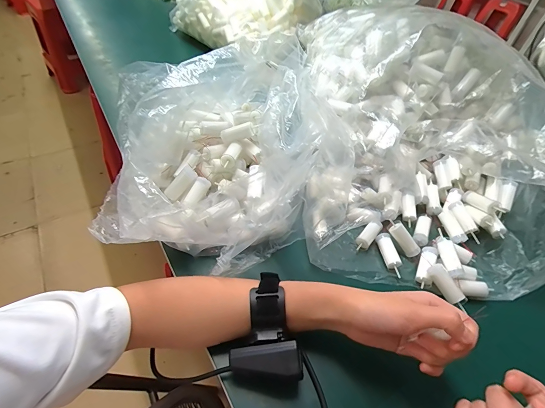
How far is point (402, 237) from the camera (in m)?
0.410
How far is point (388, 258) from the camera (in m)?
0.404
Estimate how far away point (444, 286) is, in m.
0.362
